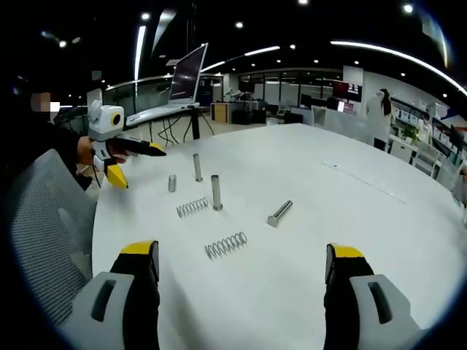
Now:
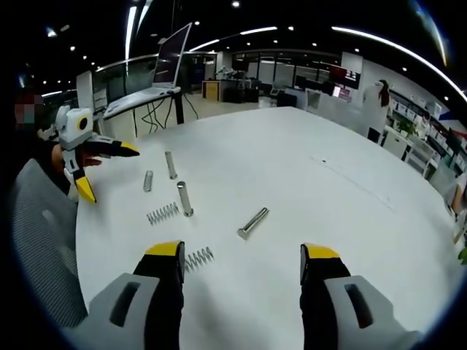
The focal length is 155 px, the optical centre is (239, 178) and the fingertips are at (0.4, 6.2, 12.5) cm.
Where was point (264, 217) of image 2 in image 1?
[289, 208]
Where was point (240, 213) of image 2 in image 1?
[267, 206]
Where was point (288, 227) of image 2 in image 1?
[311, 216]
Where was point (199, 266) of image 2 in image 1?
[232, 251]
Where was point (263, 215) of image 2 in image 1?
[288, 206]
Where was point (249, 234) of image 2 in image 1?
[278, 221]
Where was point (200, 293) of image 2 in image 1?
[230, 278]
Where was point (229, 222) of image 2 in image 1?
[257, 212]
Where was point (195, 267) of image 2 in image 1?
[228, 251]
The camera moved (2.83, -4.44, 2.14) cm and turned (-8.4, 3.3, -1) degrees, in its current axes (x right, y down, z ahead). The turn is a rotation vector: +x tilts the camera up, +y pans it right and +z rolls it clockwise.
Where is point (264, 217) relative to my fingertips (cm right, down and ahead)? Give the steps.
Same point in image 1: (289, 208)
Lens distortion: small
Without the rotation = (289, 208) rotated by (8.4, -3.3, 1) degrees = (278, 185)
Shift in y = 185 - 217 = -32 px
Pixels from centre = 185 - 178 = 7 px
Depth = (focal length · move down - pixels from centre · move ahead) / shift = (155 · (-4.44) - 7 · 2.14) / (-32) = (-688.2 - 14.98) / (-32) = -703.18 / (-32) = 22.0 cm
Right of the camera ≈ 3.7 cm
Down from the camera ≈ 5.8 cm
Offset = (right, down, depth) - fingertips = (3.7, 5.8, 22.0) - (0.4, 6.2, 12.5) = (3.3, -0.4, 9.5) cm
Between the fingers? no
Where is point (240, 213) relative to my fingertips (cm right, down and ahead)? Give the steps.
Same point in image 1: (267, 206)
Lens distortion: small
Without the rotation = (267, 206) rotated by (8.4, -3.3, 1) degrees = (257, 183)
Shift in y = 183 - 213 = -30 px
Pixels from centre = 183 - 178 = 5 px
Depth = (focal length · move down - pixels from centre · move ahead) / shift = (155 · (-4.44) - 5 · 2.14) / (-30) = (-688.2 - 10.7) / (-30) = -698.9 / (-30) = 23.3 cm
Right of the camera = (x - centre x) · depth / focal length = (240 - 239) · 23.3 / 155 = 0.2 cm
Down from the camera = (y - centre y) · depth / focal length = (213 - 178) · 23.3 / 155 = 5.3 cm
Offset = (right, down, depth) - fingertips = (0.2, 5.3, 23.3) - (0.4, 6.2, 12.5) = (-0.2, -0.9, 10.8) cm
Between the fingers? no
